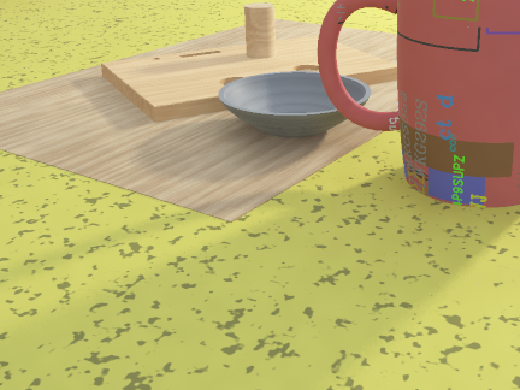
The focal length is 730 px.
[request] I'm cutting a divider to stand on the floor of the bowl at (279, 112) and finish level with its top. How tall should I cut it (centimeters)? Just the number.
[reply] 2.0
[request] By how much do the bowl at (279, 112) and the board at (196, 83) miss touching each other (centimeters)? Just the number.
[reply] 1.3
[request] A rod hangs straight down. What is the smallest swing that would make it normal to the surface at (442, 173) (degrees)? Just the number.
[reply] 82
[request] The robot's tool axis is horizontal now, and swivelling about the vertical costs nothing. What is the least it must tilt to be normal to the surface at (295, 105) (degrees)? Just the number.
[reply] 58
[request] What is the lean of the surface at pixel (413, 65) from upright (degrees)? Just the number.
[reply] 2
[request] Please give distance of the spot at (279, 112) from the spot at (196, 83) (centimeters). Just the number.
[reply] 7.2
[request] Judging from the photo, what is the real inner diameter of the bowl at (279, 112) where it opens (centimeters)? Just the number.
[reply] 8.4
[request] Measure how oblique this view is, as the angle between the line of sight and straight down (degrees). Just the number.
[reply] 65
